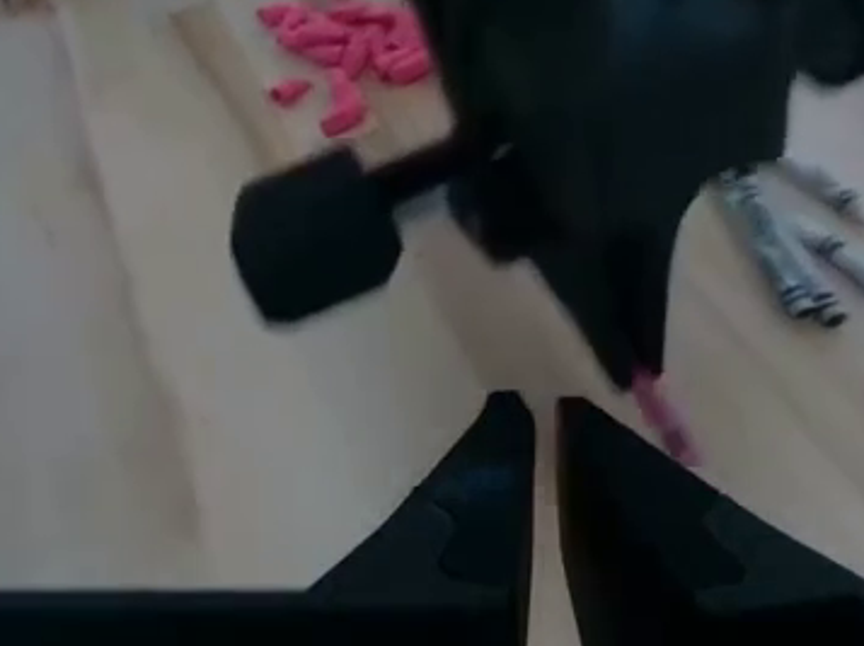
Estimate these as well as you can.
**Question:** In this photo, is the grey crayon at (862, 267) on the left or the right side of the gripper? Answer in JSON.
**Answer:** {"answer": "right"}

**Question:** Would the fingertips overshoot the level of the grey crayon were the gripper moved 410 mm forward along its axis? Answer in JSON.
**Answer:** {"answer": true}

